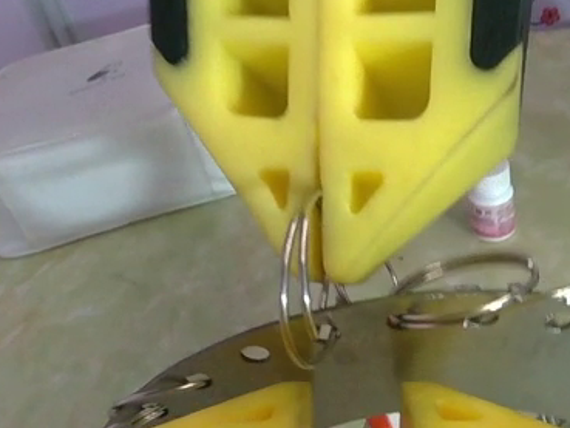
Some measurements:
Please tell me the depth of the white box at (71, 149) as seen from the camera. Answer in centimeters. A rough figure will do. Say it as you would aloud.
forty-five centimetres

left or right for the white box
left

